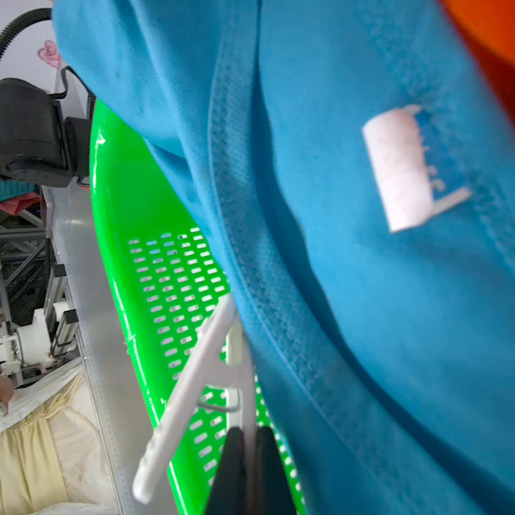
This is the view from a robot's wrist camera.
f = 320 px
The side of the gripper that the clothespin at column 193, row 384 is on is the left.
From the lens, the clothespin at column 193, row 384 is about 3.4 inches away.
